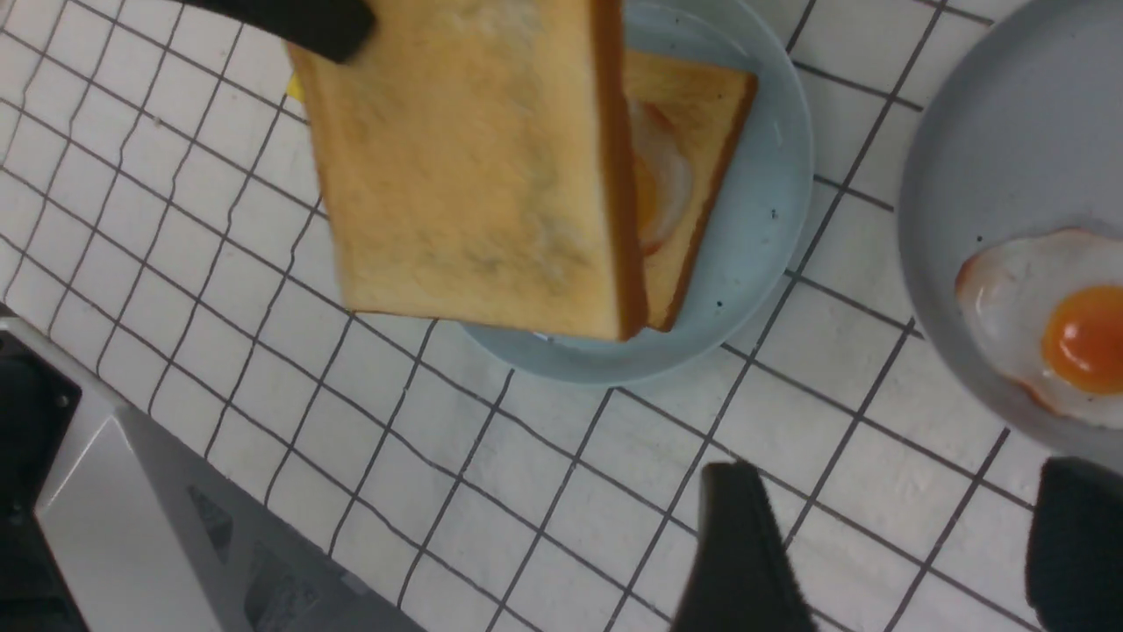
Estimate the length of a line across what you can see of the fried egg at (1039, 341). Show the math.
Actual size ~ 6.2 cm
Opposite edges: (1039, 237), (1039, 405)
Size in the image = 405 - 237 = 168 px
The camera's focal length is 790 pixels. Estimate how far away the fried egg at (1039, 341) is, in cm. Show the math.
Distance = focal length * actual size / size in the image = 790 * 6.2 / 168 = 29.2 cm
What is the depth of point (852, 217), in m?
0.33
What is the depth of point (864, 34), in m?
0.33
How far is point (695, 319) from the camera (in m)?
0.34
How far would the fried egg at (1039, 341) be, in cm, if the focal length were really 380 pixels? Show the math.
Distance = focal length * actual size / size in the image = 380 * 6.2 / 168 = 14.0 cm
